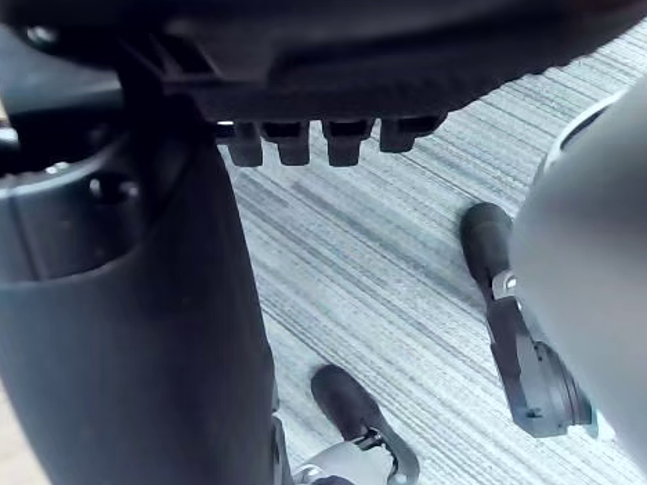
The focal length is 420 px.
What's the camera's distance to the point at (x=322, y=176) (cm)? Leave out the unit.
64.0
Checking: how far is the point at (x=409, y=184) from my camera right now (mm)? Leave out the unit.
608
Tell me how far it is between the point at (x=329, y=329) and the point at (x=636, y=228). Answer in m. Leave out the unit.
0.559
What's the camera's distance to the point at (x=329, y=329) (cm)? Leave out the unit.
63.9
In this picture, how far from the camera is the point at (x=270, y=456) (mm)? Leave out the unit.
82
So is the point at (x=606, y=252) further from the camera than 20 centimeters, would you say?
no
